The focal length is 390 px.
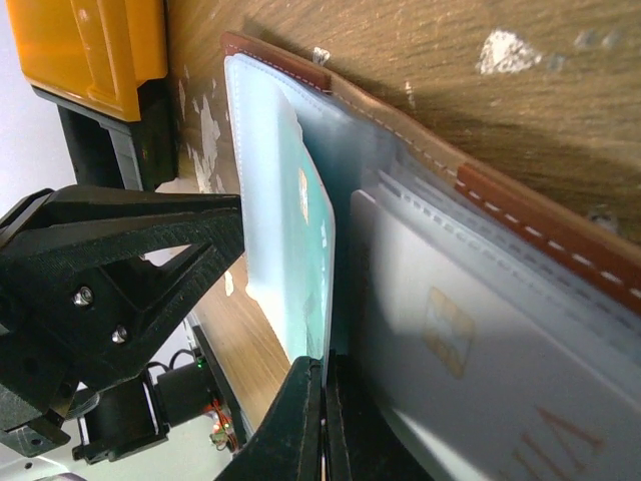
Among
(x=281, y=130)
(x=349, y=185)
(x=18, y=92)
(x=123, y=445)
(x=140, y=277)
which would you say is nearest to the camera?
(x=349, y=185)

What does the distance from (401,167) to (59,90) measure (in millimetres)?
253

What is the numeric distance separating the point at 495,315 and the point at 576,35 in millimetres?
36

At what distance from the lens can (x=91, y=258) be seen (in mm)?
132

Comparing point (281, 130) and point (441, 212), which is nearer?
point (441, 212)

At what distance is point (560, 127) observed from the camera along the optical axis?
4.7 cm

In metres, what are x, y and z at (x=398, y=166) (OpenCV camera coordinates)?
(0.013, -0.013, 0.067)

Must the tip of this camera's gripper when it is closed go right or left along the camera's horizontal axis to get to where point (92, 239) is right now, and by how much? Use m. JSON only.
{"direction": "left", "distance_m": 0.077}

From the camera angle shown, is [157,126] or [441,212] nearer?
[441,212]

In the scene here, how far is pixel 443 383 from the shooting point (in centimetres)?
7.0

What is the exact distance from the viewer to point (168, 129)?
11.54 inches

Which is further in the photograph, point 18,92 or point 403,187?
point 18,92

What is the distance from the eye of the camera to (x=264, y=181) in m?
0.124

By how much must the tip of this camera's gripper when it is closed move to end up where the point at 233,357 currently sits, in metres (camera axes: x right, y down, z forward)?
(-0.075, 0.065, 0.237)

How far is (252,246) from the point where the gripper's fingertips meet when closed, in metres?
0.067

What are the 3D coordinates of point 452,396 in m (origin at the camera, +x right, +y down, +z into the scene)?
(0.023, 0.027, 0.069)

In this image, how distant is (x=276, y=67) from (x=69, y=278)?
98 mm

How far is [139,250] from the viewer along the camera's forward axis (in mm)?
138

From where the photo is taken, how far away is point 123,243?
5.28 inches

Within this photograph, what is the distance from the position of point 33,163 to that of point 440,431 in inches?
27.82

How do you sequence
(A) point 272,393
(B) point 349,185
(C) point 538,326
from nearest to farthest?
(C) point 538,326 → (B) point 349,185 → (A) point 272,393

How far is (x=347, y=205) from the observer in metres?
0.084

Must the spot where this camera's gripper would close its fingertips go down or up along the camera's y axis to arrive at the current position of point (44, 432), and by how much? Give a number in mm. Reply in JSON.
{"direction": "down", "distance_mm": 32}

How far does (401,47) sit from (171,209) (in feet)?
0.388

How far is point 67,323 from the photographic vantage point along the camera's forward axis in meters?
0.135

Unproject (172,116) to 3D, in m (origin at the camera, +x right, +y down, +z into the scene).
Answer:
(-0.110, -0.092, 0.288)

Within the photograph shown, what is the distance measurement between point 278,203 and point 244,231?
0.034 meters
